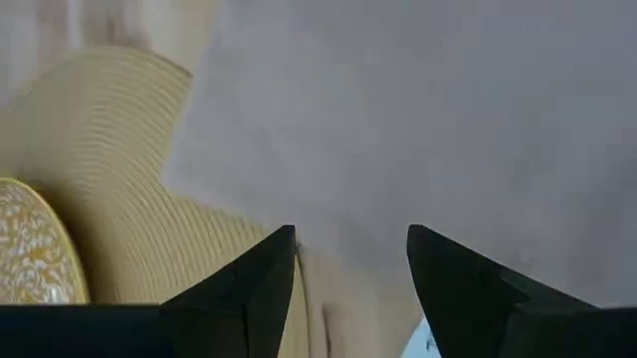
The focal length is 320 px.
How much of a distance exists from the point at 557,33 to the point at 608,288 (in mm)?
92

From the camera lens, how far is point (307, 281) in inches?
6.22

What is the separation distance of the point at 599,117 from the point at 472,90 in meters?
0.042

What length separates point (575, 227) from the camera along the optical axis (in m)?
0.114

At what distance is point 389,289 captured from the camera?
5.59 inches

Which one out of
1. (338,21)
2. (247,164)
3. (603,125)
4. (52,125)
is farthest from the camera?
(52,125)

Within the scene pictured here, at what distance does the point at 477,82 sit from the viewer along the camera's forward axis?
126mm

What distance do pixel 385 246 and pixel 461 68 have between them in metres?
0.080

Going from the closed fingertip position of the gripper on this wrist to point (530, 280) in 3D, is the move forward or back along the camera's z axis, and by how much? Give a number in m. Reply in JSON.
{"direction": "back", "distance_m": 0.043}

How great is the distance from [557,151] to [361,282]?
94mm

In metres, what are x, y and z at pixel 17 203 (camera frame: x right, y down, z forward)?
(-0.236, 0.016, 0.248)

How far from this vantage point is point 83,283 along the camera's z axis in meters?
0.210

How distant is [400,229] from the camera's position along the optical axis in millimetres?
139

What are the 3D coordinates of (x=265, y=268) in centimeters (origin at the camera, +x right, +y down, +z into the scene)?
(-1.2, 1.9, 7.2)

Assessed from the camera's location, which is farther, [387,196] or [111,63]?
[111,63]

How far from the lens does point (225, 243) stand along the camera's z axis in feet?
0.587

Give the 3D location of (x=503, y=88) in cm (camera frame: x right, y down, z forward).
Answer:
(6.9, -3.6, 12.2)

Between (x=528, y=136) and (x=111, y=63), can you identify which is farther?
(x=111, y=63)

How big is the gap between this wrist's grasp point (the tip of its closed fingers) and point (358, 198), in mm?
40

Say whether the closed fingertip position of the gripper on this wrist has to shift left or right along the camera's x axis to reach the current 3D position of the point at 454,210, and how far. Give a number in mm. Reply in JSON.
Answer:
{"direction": "right", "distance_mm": 43}

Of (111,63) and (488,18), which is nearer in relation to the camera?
(488,18)

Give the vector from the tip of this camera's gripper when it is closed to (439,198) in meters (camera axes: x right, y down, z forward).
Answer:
(0.038, -0.012, 0.023)

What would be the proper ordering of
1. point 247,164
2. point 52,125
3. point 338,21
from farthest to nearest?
point 52,125 → point 247,164 → point 338,21

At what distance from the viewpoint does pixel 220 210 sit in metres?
0.180

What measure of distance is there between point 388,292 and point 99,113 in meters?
0.226

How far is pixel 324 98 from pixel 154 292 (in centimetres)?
16.3

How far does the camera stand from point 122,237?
0.216 meters
